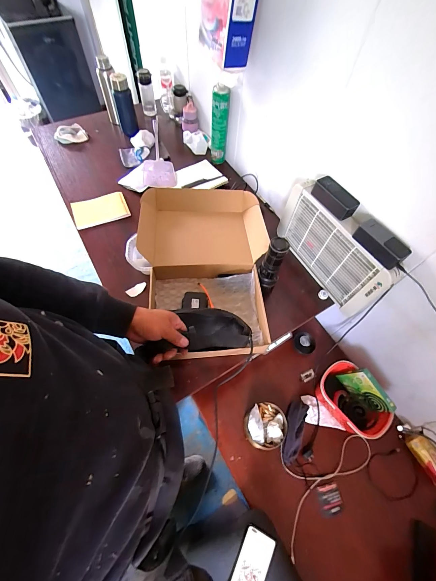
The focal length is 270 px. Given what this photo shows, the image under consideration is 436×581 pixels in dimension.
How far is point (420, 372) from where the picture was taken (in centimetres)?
79.4

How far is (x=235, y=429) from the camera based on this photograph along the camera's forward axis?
3.060ft

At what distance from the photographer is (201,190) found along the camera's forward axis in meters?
0.972

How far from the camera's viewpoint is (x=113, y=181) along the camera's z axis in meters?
1.077

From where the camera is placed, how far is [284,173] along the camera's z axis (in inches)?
54.46

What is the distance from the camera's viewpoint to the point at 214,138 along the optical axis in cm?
108.7

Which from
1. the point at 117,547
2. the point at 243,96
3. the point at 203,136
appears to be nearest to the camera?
the point at 117,547

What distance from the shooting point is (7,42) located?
181.1 cm

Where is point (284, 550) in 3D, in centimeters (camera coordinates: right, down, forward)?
(18.9, 72.9, 79.5)

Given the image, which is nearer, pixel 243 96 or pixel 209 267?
pixel 209 267

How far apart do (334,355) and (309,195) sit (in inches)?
23.51

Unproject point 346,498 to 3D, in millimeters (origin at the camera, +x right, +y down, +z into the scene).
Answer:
(401, 641, 862)

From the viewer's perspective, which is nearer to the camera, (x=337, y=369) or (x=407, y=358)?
(x=407, y=358)

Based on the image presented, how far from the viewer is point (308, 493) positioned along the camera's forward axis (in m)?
0.854

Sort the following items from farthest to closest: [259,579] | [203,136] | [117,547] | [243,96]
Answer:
[203,136], [243,96], [259,579], [117,547]

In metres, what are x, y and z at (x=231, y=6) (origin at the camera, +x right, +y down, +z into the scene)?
(0.037, -0.771, 0.694)

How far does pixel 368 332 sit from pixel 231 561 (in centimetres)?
75.4

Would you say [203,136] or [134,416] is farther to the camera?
[203,136]

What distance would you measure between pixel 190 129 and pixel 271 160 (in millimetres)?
418

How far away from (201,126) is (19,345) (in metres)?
1.317

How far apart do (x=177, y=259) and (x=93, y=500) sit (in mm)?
809

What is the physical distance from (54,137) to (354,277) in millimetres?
1368

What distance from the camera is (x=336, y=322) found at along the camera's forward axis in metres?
1.034
